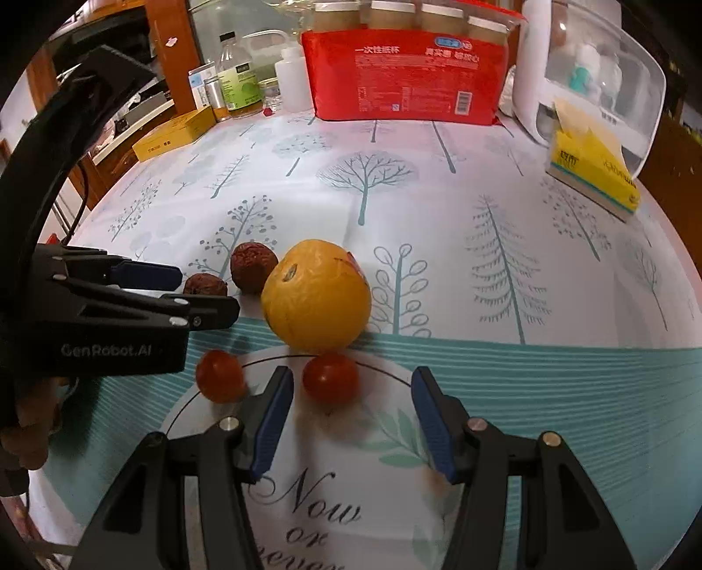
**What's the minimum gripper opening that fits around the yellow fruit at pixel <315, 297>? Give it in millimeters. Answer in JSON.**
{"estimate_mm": 51}

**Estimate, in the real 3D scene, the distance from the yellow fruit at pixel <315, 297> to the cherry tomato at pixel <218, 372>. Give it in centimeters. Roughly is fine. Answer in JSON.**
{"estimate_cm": 6}

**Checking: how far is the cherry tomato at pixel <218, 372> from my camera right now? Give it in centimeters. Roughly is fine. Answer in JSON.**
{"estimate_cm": 12}

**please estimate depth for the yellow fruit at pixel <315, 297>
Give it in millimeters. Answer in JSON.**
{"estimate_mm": 111}

